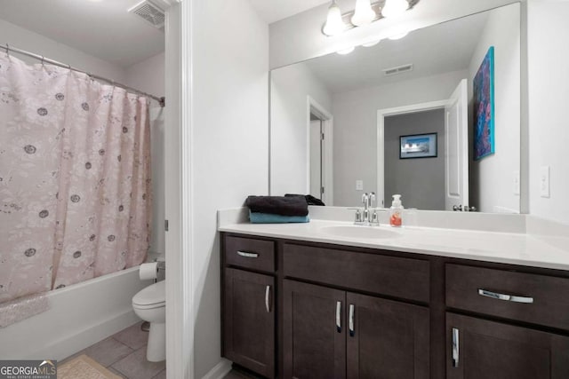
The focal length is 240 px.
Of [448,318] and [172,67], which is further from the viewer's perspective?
[172,67]

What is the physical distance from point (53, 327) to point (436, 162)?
2.68 m

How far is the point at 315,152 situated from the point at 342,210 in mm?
504

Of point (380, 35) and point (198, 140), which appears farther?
point (380, 35)

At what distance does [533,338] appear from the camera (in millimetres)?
729

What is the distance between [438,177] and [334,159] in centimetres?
67

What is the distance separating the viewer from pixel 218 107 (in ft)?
4.59

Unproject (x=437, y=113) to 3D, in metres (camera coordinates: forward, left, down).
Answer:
(1.42, -0.92, -0.46)

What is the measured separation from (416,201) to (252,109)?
1256 millimetres

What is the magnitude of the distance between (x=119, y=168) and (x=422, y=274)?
237 centimetres

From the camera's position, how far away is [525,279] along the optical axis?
29.1 inches

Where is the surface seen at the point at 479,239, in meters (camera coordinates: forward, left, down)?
(1.07, -0.88, 0.22)

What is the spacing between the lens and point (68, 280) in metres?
1.73

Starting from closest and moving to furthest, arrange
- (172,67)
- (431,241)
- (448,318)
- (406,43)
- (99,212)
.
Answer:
1. (448,318)
2. (431,241)
3. (172,67)
4. (406,43)
5. (99,212)

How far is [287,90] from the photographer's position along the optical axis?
6.13ft

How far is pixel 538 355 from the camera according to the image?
728 mm

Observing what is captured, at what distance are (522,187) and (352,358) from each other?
1.14 m

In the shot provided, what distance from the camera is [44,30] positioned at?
6.71ft

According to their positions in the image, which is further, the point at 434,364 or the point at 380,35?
the point at 380,35

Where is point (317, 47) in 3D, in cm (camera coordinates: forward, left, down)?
(170, -24, -102)

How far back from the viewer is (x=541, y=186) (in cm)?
101

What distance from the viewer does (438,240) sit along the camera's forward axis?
1.05 m

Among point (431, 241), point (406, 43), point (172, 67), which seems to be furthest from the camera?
point (406, 43)
